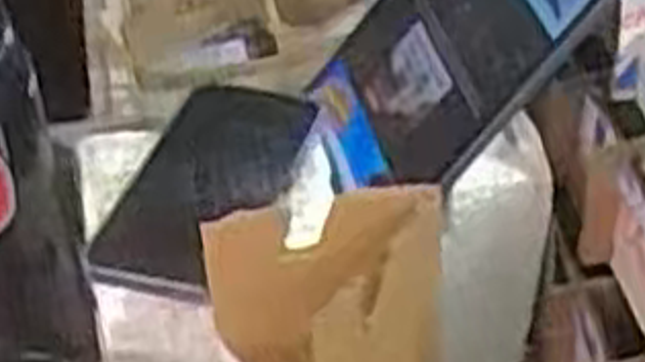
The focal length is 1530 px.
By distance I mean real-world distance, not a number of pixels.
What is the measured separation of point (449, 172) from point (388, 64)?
0.092 m

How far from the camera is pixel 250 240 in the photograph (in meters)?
0.726

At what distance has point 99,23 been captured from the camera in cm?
126.7

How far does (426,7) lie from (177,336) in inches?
9.39

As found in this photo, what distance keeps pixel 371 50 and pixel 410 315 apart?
9.70 inches

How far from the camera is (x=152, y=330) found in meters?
0.813

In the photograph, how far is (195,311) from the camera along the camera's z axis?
79.3cm

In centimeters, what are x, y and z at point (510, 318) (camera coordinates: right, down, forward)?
(10.6, 7.7, 86.1)

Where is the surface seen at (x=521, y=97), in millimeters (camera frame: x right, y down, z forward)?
(102, -43, 789)

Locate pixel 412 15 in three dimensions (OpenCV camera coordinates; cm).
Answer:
(5.1, -9.4, 88.0)

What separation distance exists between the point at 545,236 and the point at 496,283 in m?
0.037

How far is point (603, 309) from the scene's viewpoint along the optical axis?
84.4 centimetres

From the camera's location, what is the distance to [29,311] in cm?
91.4

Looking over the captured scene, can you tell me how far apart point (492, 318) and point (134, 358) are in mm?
201

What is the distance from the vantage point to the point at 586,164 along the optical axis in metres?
0.838

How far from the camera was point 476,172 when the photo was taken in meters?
0.813

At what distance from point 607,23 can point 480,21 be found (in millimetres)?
78

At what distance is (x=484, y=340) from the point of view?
34.27 inches
